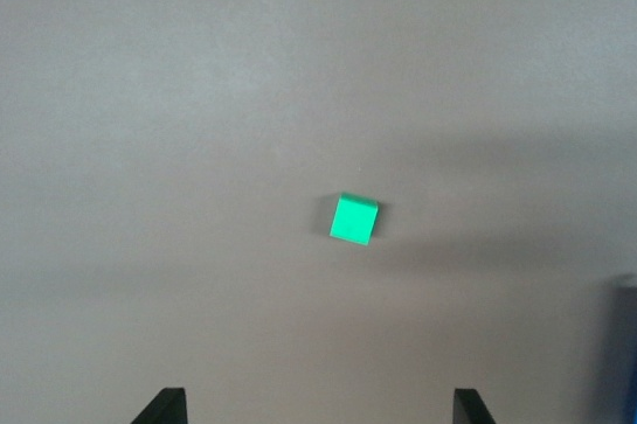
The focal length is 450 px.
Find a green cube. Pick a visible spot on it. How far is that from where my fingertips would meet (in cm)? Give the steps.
Where the fingertips would meet: at (321, 417), depth: about 16.4 cm
Green cube: at (354, 217), depth: about 39.6 cm
Ahead = object depth - fingertip depth = 39.6 - 16.4 = 23.2 cm
Right of the fingertips: about 1.5 cm
Down from the fingertips: about -8.7 cm
Distance = sqrt(ahead^2 + right^2 + down^2) = sqrt(23.2^2 + 1.5^2 + (-8.7)^2) = 24.8 cm
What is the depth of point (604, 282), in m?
0.434
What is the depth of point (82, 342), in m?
0.470
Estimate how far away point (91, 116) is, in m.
0.406
